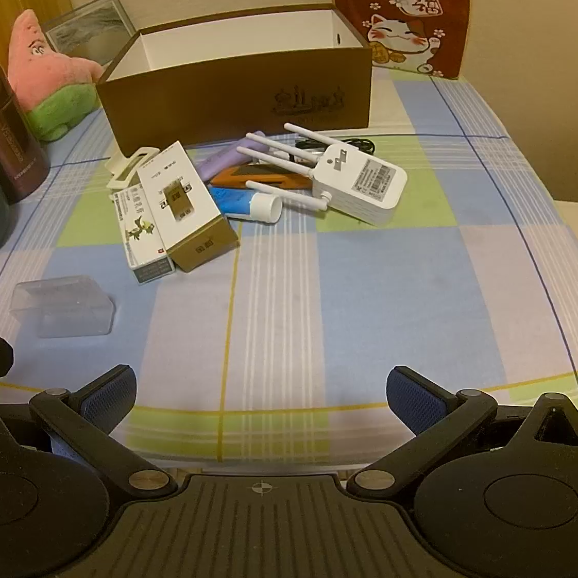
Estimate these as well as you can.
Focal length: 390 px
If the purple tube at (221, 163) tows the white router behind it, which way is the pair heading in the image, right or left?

Left

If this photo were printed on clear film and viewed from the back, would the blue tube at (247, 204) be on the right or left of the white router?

Right

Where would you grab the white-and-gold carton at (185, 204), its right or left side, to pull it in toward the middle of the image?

Right

